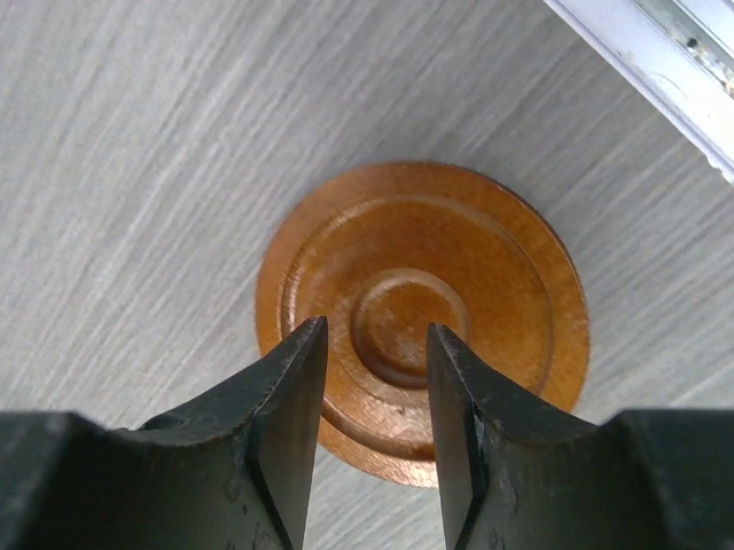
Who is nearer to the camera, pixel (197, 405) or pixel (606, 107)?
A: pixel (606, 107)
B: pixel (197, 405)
B
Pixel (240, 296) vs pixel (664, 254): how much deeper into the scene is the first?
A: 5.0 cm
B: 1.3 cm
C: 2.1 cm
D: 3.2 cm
A
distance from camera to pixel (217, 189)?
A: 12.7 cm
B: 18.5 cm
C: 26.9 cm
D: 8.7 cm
B
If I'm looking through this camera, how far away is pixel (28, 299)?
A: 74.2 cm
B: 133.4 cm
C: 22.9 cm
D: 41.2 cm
C
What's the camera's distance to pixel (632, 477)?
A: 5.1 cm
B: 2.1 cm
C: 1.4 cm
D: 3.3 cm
D
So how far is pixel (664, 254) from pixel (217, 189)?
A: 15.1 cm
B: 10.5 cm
A
